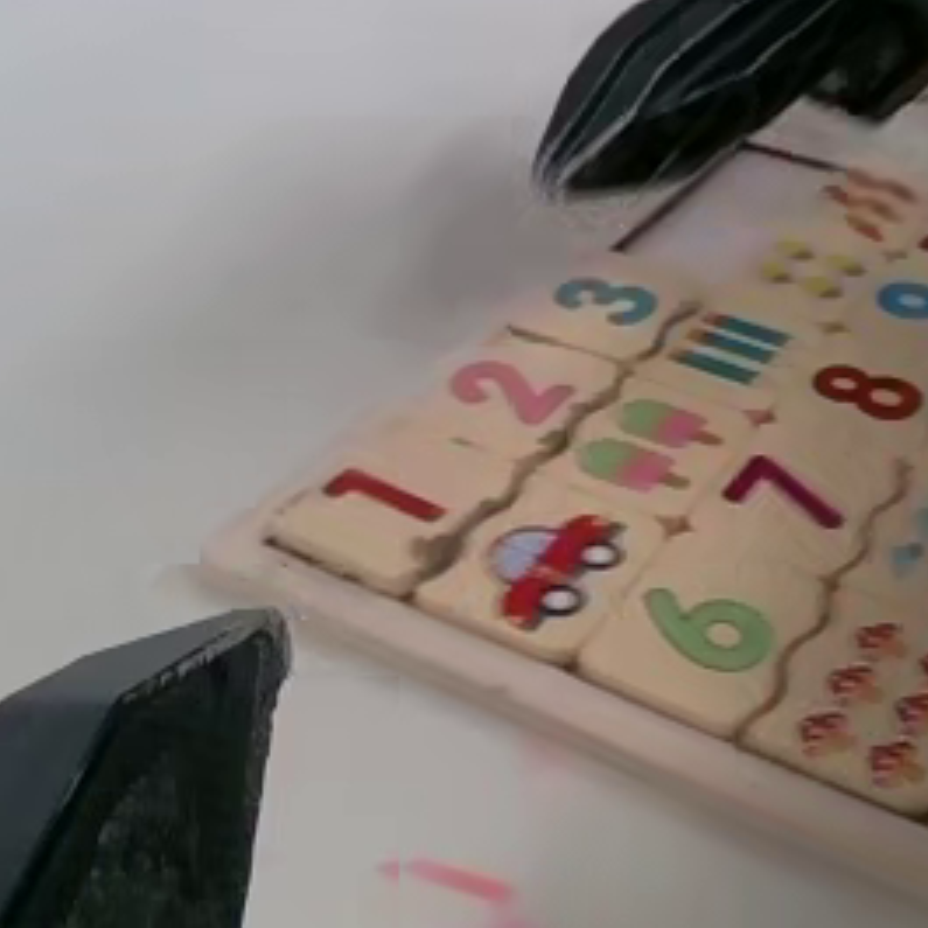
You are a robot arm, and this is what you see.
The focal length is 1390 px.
1. In the real world, how wide is the tile at (698,639)?
A. 26 millimetres
B. 40 millimetres
A.
2. Estimate how far from the lens the tile at (698,639) is.
A. 211 millimetres
B. 99 millimetres
A.
3. From the camera, how far is the board at (758,506)?
A. 502 millimetres
B. 237 millimetres
B.
